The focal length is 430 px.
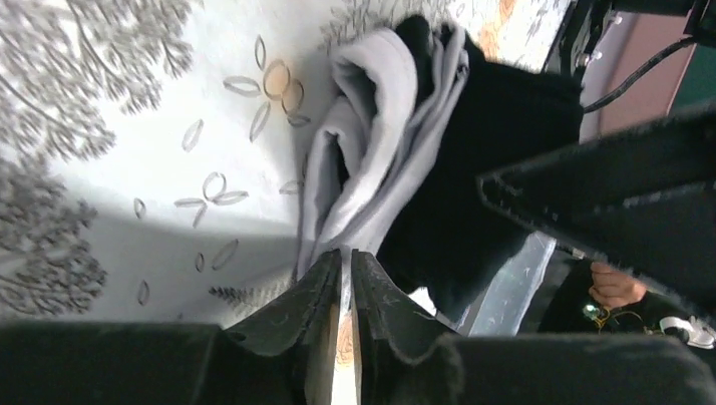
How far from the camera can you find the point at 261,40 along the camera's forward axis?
0.337 feet

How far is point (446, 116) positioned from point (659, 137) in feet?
0.225

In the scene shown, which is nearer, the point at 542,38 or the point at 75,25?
the point at 75,25

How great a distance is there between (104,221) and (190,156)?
0.073 ft

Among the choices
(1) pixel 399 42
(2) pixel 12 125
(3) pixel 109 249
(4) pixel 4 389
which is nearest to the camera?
(4) pixel 4 389

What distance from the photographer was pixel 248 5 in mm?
96

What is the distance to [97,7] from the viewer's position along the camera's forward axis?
0.072 metres

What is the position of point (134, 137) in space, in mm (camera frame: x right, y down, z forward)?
(-44, -13, 84)

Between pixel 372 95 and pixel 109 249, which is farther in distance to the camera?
pixel 372 95

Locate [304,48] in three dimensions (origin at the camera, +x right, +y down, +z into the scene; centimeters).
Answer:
(-1.4, -4.1, 11.5)

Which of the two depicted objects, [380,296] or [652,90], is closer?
[380,296]

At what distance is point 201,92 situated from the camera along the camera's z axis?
9.3cm

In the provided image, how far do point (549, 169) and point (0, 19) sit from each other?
0.159 meters

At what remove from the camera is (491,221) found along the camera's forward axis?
0.177 meters

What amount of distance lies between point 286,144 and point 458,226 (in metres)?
0.089

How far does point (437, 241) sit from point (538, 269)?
0.591 m

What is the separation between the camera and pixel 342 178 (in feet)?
0.480

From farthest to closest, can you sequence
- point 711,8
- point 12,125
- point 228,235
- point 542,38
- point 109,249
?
point 711,8 > point 542,38 > point 228,235 > point 109,249 > point 12,125

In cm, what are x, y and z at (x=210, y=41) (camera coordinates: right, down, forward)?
(-3.2, -3.4, 9.1)

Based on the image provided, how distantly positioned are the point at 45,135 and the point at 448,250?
0.146 meters

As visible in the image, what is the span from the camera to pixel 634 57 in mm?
645

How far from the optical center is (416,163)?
6.21 inches

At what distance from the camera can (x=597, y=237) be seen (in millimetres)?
156
